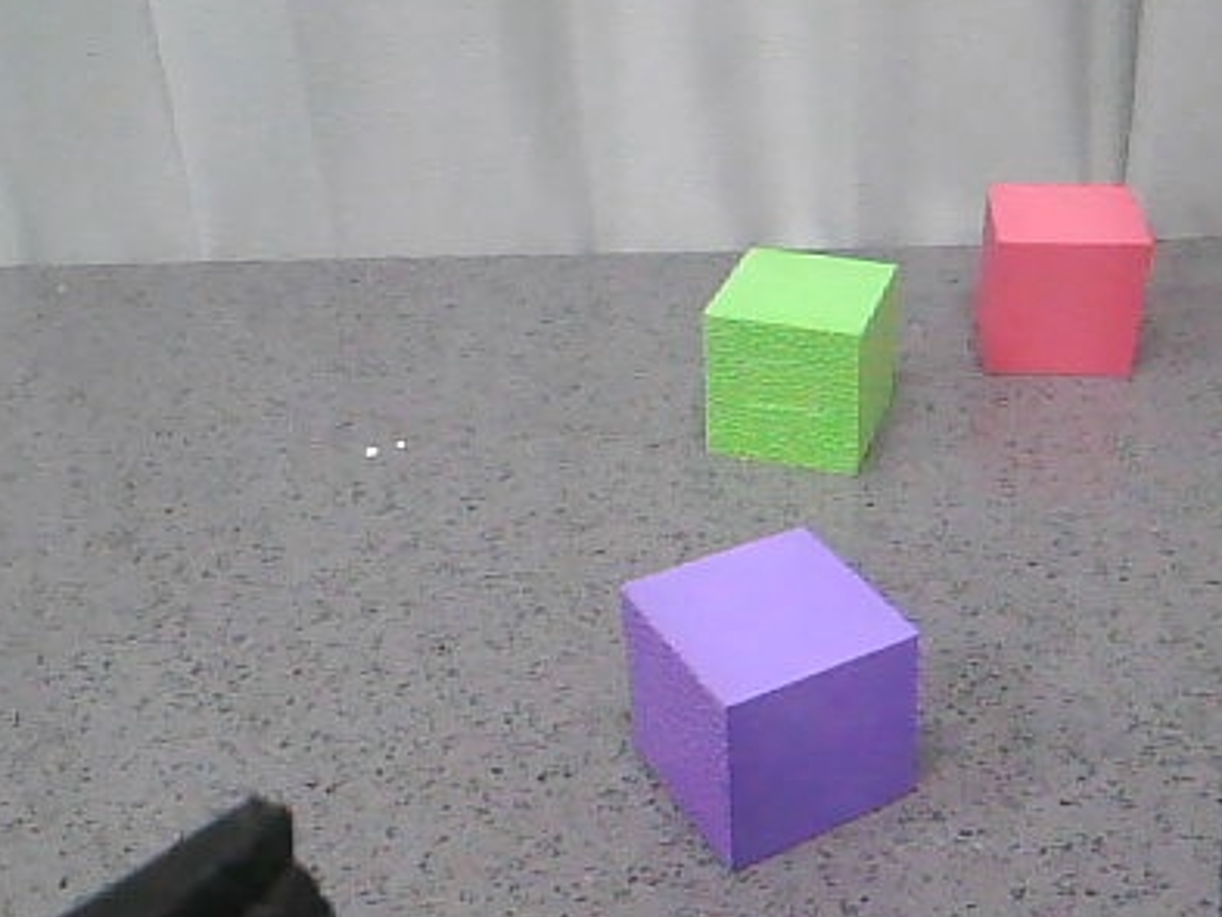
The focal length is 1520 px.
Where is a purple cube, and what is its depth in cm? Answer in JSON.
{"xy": [769, 657], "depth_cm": 39.0}
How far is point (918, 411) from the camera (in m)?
0.615
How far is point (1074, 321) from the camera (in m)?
0.625
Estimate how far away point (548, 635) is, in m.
0.495
